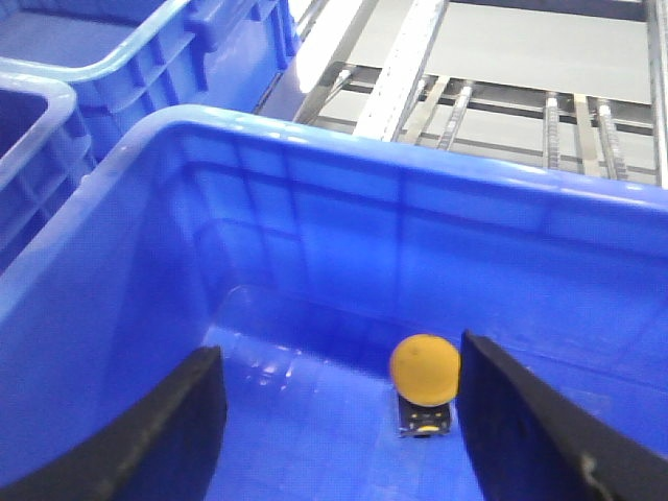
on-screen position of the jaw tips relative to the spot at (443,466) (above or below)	above
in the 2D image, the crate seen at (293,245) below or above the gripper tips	above
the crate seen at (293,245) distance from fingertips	0.212 meters
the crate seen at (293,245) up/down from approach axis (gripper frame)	down: 0.047 meters
